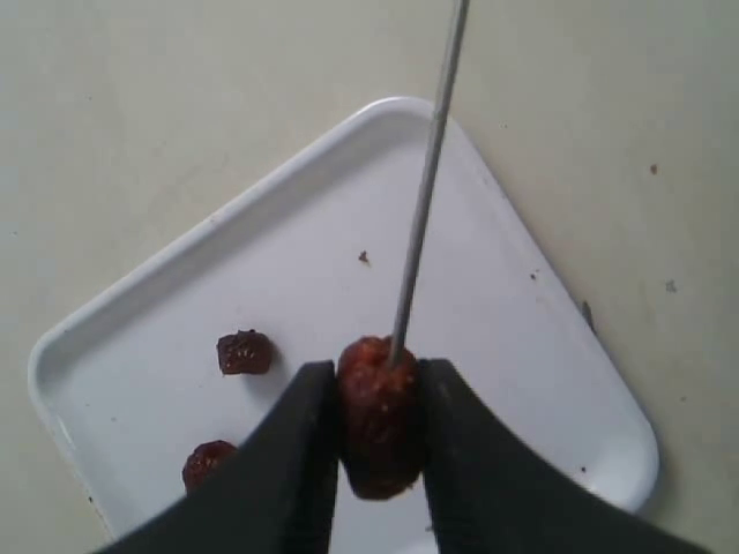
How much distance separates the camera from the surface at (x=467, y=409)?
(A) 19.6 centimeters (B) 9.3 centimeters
(B) 9.3 centimeters
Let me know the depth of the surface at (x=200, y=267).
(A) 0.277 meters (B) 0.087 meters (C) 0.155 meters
(A) 0.277 meters
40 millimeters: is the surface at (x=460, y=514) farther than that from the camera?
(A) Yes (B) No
(A) Yes
